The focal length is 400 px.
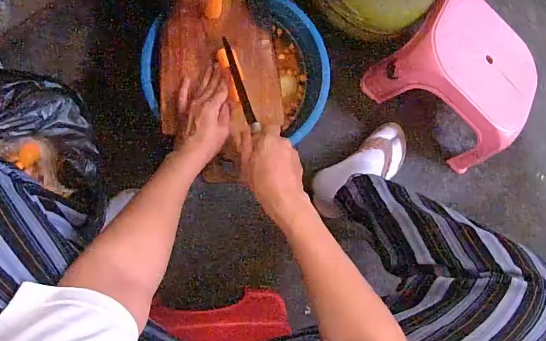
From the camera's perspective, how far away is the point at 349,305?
35.8 centimetres

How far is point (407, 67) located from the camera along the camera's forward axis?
0.68 m

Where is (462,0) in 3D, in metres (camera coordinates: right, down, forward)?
(0.382, -0.316, 0.657)

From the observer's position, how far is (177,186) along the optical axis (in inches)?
17.33

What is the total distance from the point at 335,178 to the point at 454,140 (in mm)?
368

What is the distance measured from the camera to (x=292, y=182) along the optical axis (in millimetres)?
460

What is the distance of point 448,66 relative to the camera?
62.5cm

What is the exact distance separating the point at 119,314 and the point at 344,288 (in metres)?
0.21

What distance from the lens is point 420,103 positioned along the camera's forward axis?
83.0cm

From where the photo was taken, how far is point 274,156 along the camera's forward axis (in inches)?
18.67

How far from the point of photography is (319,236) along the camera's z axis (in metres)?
0.41

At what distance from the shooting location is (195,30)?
0.59 metres

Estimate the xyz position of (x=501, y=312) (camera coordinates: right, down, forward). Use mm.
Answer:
(247, 160, 354)

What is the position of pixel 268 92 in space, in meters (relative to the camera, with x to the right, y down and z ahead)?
(-0.007, -0.121, 0.606)
